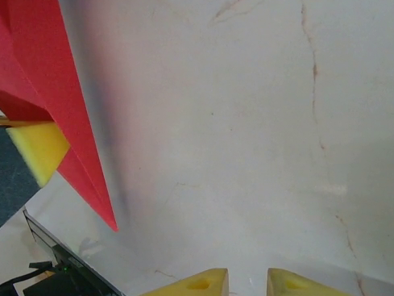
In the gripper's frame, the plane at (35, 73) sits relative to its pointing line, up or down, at 4.5 cm up.
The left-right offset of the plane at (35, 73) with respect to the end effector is 10.5 cm to the left.
